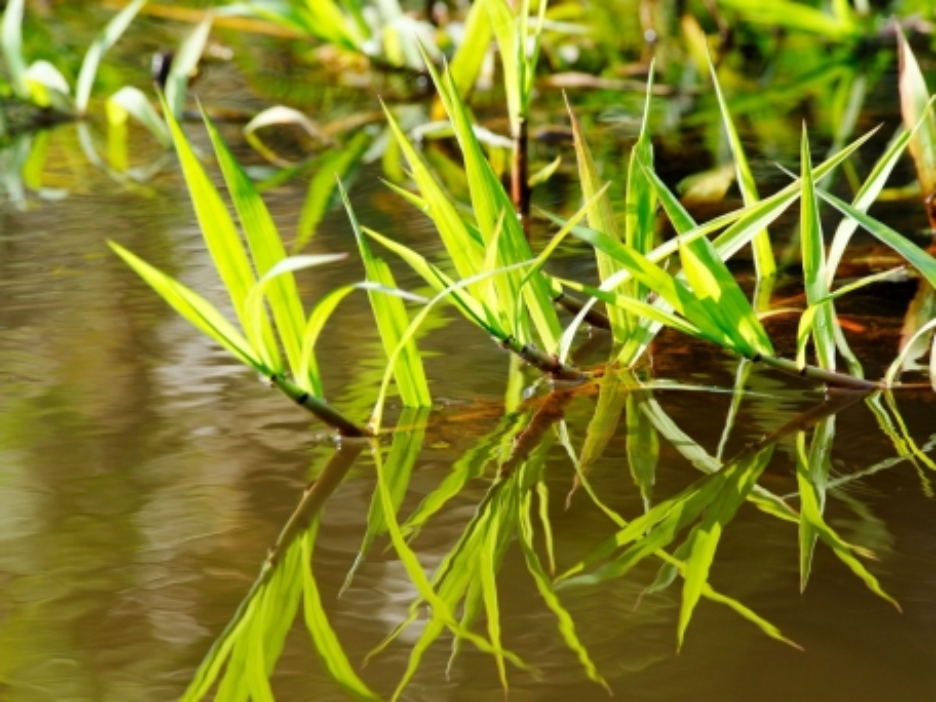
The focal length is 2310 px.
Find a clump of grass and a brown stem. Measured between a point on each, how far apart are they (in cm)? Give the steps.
Clump of grass: pixel (267, 292), depth ≈ 150.1 cm
Brown stem: pixel (817, 374), depth ≈ 155.6 cm
Difference in the image plane ≈ 36.9 cm
Depth difference = 155.6 − 150.1 = 5.5 cm
Distance = √(difference in the image plane² + depth difference²) = √(36.9² + 5.5²) = 37.3 cm
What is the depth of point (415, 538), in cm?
134.0
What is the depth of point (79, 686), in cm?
118.4
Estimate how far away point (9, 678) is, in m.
1.19
